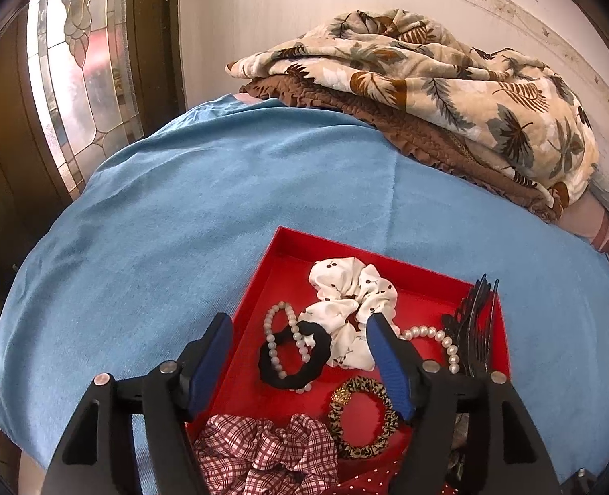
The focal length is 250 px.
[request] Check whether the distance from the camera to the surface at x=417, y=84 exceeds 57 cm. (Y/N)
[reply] N
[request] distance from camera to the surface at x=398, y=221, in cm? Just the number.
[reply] 30.0
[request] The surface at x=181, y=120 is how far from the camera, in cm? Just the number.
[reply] 44.8
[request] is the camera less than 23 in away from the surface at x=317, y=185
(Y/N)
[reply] Y
